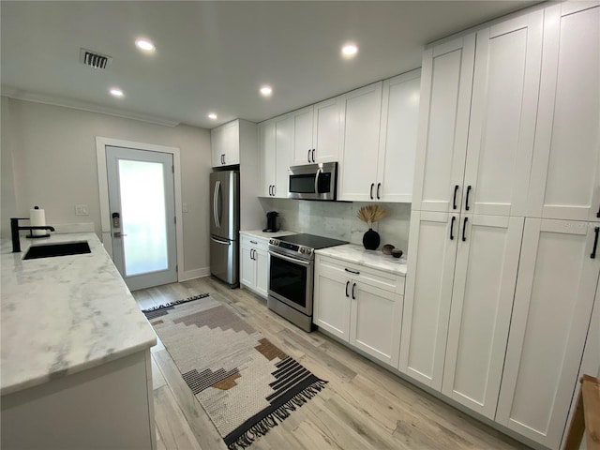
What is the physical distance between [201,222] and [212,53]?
281cm

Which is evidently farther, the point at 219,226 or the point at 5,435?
the point at 219,226

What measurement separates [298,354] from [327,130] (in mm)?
2305

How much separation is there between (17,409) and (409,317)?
2008 millimetres

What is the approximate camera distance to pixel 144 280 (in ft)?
12.2

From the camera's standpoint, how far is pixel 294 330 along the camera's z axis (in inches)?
108

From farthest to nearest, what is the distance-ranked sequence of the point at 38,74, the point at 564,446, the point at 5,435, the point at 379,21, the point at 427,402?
1. the point at 38,74
2. the point at 427,402
3. the point at 379,21
4. the point at 564,446
5. the point at 5,435

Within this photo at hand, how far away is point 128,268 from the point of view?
357cm

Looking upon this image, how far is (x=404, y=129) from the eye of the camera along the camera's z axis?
214cm

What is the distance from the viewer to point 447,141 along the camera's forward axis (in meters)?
1.64

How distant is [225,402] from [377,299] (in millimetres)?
1379

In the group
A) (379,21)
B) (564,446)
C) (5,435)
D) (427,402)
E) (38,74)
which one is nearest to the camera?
(5,435)

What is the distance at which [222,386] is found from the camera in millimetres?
1908

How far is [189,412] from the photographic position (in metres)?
1.70

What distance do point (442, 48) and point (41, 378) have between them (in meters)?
2.47

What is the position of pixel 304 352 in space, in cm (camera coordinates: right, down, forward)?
(4, 121, 236)

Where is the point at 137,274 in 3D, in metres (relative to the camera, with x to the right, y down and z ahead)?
(-2.40, 0.73, 3.65)

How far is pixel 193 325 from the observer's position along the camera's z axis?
2.74m

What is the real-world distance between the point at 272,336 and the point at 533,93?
9.00ft

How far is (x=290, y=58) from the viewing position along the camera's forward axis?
6.33ft

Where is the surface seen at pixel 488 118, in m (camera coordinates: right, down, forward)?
(1.13, -0.64, 1.48)

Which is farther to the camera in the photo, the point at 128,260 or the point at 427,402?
the point at 128,260

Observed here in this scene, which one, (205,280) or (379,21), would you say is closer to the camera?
(379,21)
